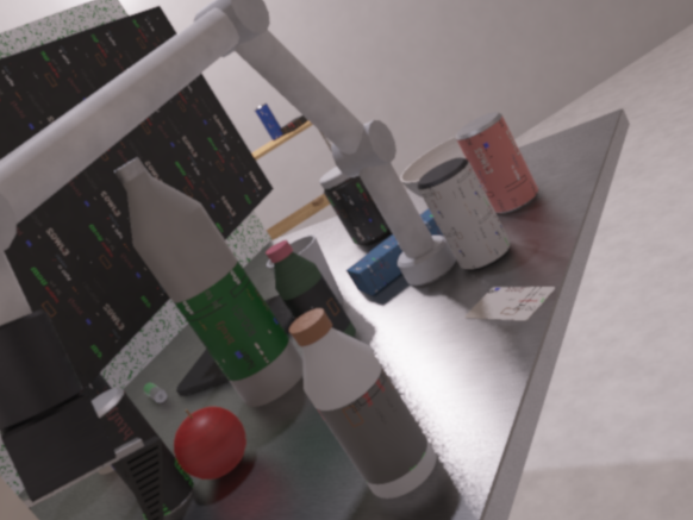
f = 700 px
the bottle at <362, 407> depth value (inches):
20.4
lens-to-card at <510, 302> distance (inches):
28.3
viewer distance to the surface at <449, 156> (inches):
46.4
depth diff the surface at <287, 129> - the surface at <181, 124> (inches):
57.1
